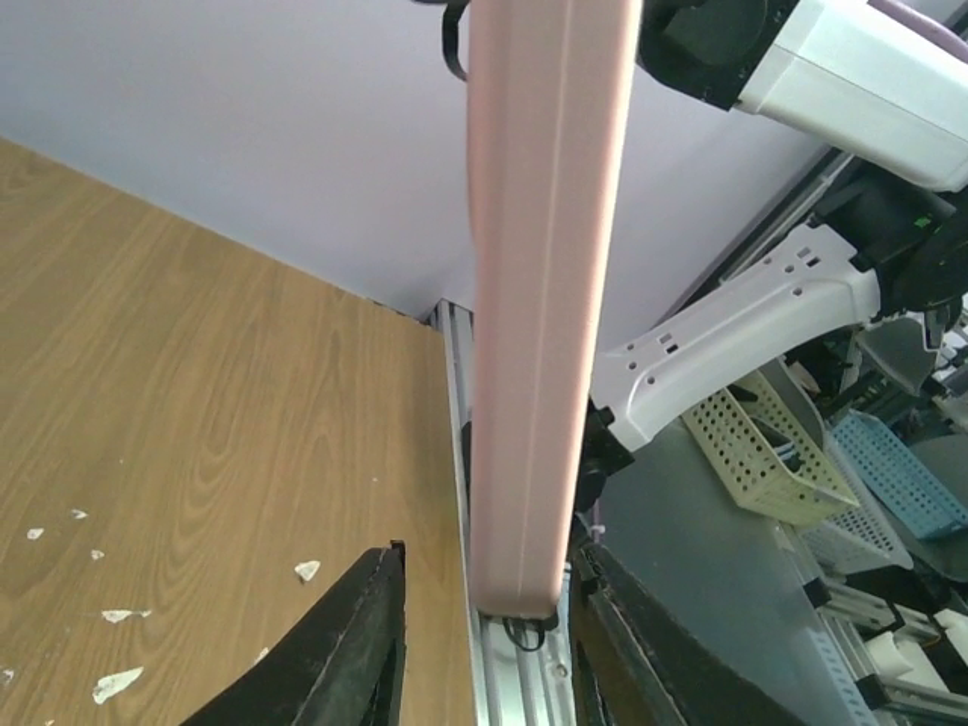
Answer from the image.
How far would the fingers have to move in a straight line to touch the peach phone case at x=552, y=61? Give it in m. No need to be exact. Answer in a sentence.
The peach phone case is located 0.08 m from the end effector's fingertips.
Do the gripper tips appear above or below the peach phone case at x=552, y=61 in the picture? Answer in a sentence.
The gripper tips appear below the peach phone case at x=552, y=61 in the picture.
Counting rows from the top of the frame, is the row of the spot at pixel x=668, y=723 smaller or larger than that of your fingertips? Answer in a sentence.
The row number is larger for the spot at pixel x=668, y=723.
